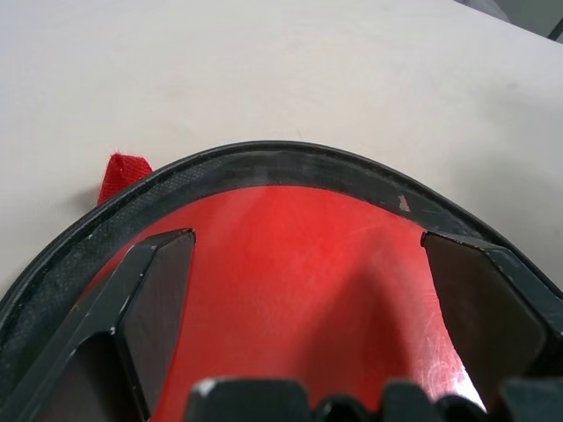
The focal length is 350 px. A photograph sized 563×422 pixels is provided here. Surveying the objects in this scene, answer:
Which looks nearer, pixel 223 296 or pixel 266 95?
pixel 223 296

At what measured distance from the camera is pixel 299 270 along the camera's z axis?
0.380 feet

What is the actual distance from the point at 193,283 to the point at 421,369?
0.238 feet

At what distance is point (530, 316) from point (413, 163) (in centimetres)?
14.6

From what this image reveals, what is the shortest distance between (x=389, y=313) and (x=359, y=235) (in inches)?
1.21

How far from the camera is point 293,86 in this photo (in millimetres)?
220

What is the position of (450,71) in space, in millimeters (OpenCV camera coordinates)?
(148, -124, 299)

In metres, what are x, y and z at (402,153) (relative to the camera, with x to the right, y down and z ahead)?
(0.070, -0.035, 0.200)

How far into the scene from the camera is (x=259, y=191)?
0.13 metres

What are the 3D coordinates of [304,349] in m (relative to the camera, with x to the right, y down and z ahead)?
(0.007, 0.040, 0.101)

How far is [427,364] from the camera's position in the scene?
0.10 meters

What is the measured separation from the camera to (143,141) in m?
0.15

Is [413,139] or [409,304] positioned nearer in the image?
[409,304]

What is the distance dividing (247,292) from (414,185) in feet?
0.30

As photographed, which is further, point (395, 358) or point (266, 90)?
point (266, 90)

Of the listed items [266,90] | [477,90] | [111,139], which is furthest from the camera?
[477,90]

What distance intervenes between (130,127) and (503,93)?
30.3 centimetres

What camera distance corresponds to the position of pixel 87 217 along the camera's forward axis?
105 mm

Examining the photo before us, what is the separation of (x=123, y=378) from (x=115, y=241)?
0.180ft

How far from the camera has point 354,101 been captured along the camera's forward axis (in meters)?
0.23

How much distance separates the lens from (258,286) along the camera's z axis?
110mm

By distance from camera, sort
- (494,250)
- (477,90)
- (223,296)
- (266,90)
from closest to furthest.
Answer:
(494,250) < (223,296) < (266,90) < (477,90)

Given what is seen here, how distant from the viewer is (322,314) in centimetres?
10.8
